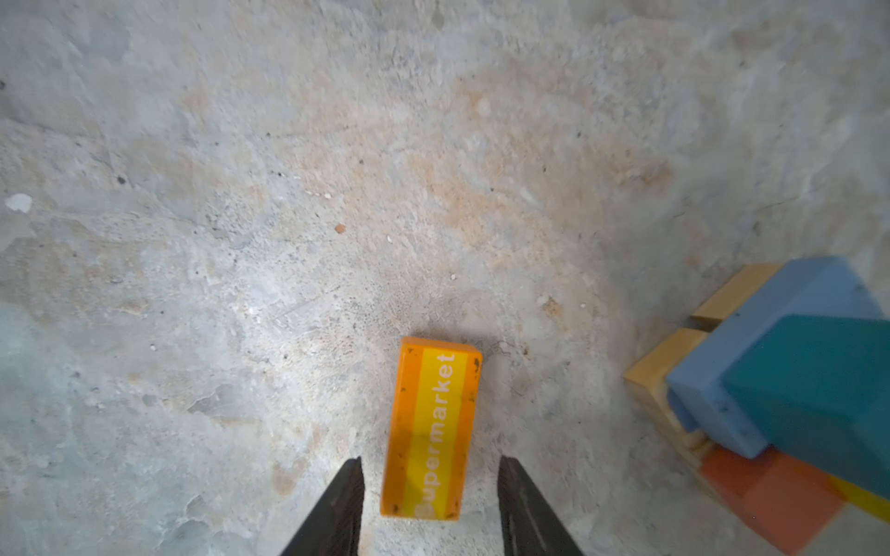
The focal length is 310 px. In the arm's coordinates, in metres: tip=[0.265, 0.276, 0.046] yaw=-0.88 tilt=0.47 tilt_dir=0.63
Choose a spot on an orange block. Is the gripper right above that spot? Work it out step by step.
Orange block: at (434, 428)
Going straight down, the gripper lands at: (424, 461)
Error right in the picture ≈ 0.003 m
Error up in the picture ≈ 0.010 m
Picture right, in the arm's axes = (cos(yaw), sin(yaw)) = (cos(-0.88), sin(-0.88)) = (0.637, -0.771)
Picture up, in the arm's axes = (-sin(yaw), cos(yaw)) = (0.771, 0.637)
Move = error right × picture right + error up × picture up = 0.003 × (0.637, -0.771) + 0.010 × (0.771, 0.637) = (0.010, 0.004) m
Target = tip + move = (0.265, 0.276) + (0.010, 0.004) = (0.275, 0.280) m
Distance to move = √(0.010² + 0.004²) = 0.011 m
Lined up (within 0.02 m)? 0.011 < 0.02, so yes
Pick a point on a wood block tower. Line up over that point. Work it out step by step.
Wood block tower: at (789, 385)
Going straight down, the gripper lands at: (424, 461)
Error right in the picture ≈ 0.099 m
Error up in the picture ≈ 0.029 m
Picture right, in the arm's axes = (cos(yaw), sin(yaw)) = (cos(-0.88), sin(-0.88)) = (0.637, -0.771)
Picture up, in the arm's axes = (-sin(yaw), cos(yaw)) = (0.771, 0.637)
Move = error right × picture right + error up × picture up = 0.099 × (0.637, -0.771) + 0.029 × (0.771, 0.637) = (0.085, -0.058) m
Target = tip + move = (0.265, 0.276) + (0.085, -0.058) = (0.350, 0.218) m
Distance to move = √(0.085² + (-0.058)²) = 0.103 m
Lined up already (within 0.02 m)? 0.103 ≥ 0.02, so no
